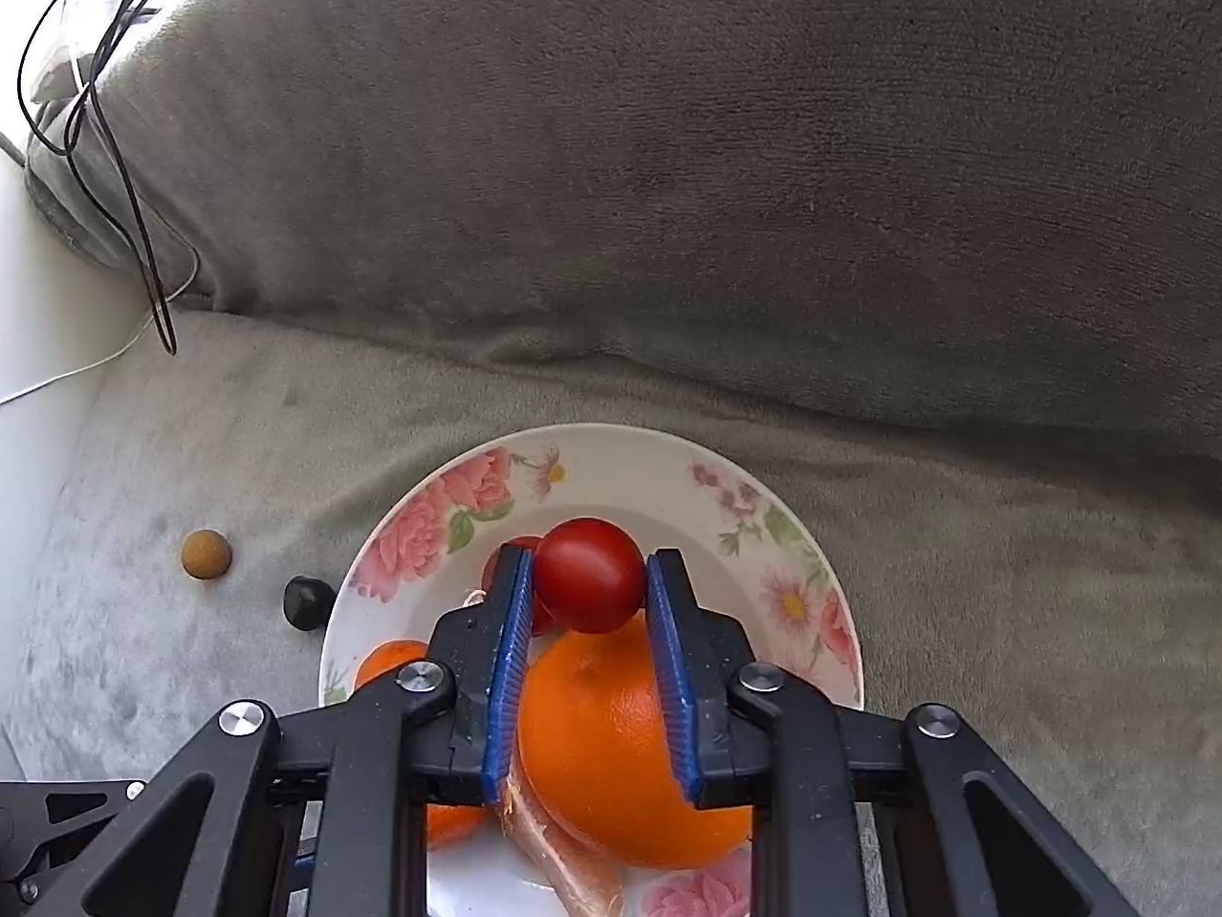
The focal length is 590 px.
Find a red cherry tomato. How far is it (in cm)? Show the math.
Position in the image: (588, 574)
Edge pixels: (589, 518), (589, 633)
Apparent span = 633 - 518 = 115 px
Real span ≈ 2.4 cm
Distance from the camera = focal length · real span / apparent span = 590 · 2.4 / 115 = 12.3 cm
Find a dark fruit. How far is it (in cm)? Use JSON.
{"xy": [306, 602], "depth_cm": 22.1}
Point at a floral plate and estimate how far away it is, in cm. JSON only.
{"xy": [731, 470], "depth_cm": 17.2}
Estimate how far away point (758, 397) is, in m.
0.217
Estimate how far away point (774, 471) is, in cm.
19.8
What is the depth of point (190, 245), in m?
0.324
